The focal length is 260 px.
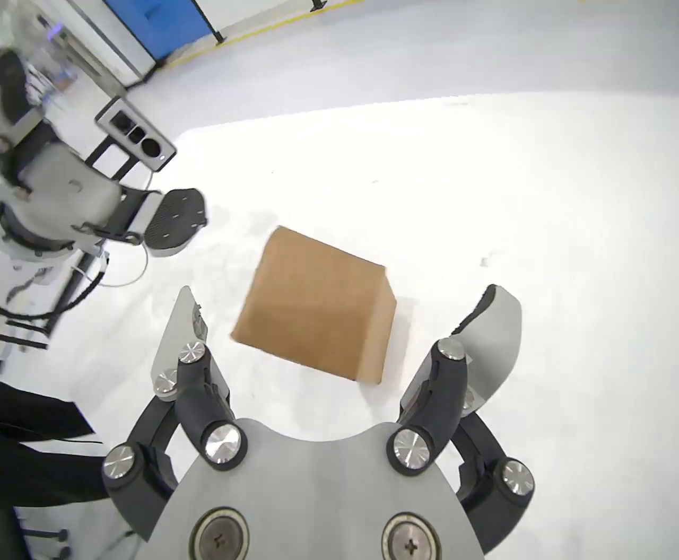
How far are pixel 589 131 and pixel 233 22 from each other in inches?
151.21

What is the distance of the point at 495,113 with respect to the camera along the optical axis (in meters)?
0.283

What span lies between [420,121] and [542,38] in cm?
160.4

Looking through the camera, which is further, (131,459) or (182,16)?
(182,16)

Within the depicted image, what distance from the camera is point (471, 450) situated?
0.244 ft

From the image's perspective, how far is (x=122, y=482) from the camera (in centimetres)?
6.0

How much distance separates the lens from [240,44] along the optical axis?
2.529 m

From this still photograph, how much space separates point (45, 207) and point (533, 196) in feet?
1.305

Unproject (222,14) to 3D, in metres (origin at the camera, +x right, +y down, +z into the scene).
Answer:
(-1.126, -2.893, 2.565)

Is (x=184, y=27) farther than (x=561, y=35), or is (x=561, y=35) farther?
(x=184, y=27)

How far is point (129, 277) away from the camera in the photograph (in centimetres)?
45.3

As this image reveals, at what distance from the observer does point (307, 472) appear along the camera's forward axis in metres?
0.054

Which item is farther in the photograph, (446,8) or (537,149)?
(446,8)

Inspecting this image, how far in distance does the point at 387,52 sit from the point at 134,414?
6.860 feet

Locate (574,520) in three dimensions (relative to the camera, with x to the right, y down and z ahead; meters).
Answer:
(0.161, 0.155, 0.141)

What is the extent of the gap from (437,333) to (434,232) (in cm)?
10.3

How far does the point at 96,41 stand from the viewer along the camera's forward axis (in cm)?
294.3

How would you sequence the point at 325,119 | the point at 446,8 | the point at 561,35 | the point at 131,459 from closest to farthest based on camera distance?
the point at 131,459 → the point at 325,119 → the point at 561,35 → the point at 446,8

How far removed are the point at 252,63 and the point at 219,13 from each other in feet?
3.838

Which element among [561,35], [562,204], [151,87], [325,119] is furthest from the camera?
[151,87]

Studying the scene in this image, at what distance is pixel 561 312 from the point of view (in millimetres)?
188

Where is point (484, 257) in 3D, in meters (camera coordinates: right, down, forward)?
(0.145, -0.019, 0.229)

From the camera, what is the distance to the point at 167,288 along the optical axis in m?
0.396
